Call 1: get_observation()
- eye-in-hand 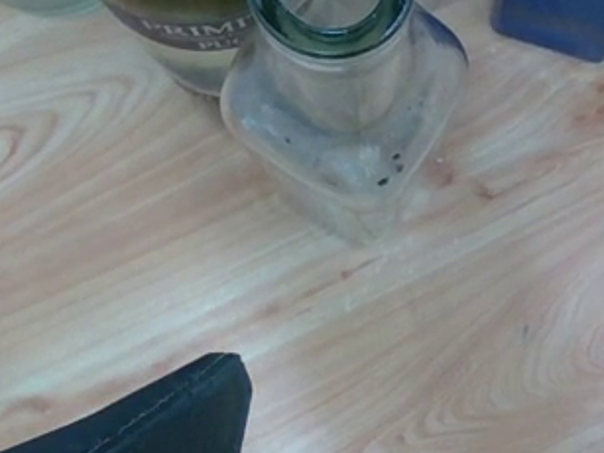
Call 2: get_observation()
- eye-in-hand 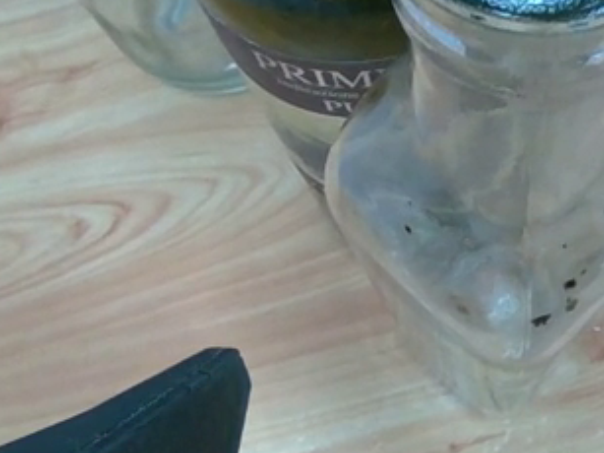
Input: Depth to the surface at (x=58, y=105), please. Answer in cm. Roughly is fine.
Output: 38 cm
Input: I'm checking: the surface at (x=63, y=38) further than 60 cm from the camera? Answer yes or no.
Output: No
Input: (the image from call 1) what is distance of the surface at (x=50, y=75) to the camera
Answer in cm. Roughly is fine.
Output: 42 cm
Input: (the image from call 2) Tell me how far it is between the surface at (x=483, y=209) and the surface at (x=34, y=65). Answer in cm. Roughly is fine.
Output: 30 cm
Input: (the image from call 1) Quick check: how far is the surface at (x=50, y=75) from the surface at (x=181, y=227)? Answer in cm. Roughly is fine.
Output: 9 cm
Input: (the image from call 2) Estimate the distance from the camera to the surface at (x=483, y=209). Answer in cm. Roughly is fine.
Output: 12 cm
